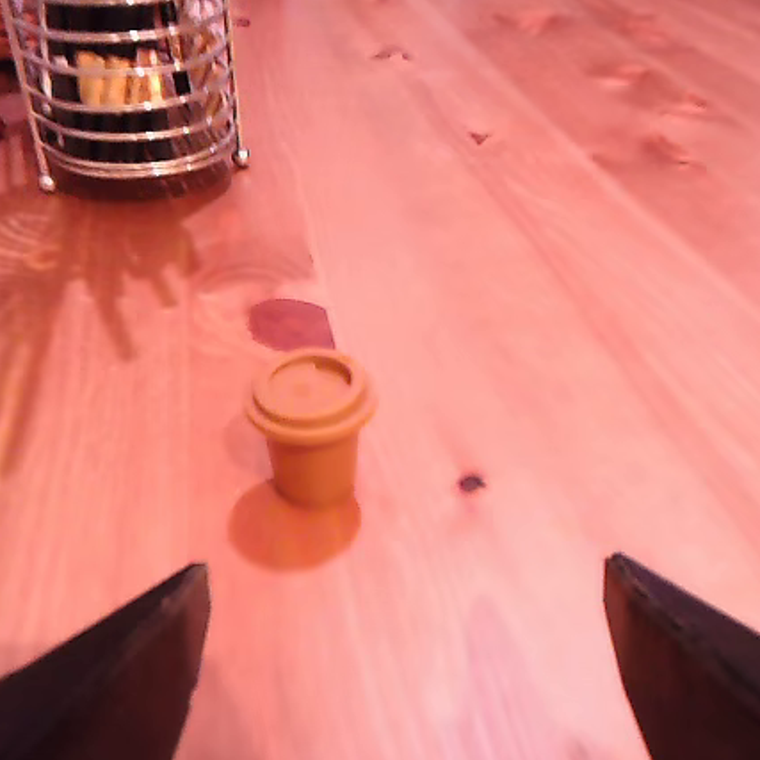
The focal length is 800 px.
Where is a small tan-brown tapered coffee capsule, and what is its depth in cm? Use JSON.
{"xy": [312, 406], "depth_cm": 17.7}
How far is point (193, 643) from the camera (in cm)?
11.9
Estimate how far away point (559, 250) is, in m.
0.302
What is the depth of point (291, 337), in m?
0.255
